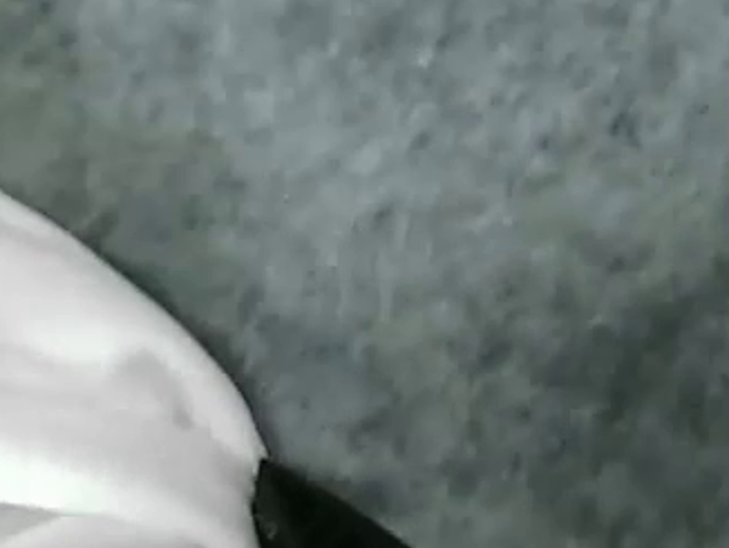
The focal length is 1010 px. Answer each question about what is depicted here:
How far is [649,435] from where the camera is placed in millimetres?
119

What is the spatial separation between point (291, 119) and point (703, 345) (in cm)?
5.1

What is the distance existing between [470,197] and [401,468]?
3.5 centimetres

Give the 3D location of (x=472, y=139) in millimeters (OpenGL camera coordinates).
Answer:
(11, 13, -105)

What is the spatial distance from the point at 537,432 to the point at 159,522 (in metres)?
0.045

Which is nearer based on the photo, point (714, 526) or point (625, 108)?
point (625, 108)

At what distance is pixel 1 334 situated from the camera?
4.11 inches

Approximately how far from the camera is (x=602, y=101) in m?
0.103

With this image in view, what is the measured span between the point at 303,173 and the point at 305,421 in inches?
1.19

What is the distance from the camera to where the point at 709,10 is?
0.328 feet

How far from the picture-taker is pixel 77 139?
0.346 ft

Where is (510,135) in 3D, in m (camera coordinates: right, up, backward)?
(0.015, 0.014, -0.105)

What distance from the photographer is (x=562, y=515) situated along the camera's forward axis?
0.406ft

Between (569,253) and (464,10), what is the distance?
2.8 cm

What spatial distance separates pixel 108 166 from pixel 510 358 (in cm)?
4.9

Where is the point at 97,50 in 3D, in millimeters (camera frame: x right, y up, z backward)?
(-27, 22, -102)

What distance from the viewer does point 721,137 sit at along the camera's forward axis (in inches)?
4.12

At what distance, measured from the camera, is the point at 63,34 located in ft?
0.332

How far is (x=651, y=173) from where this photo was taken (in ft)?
0.349
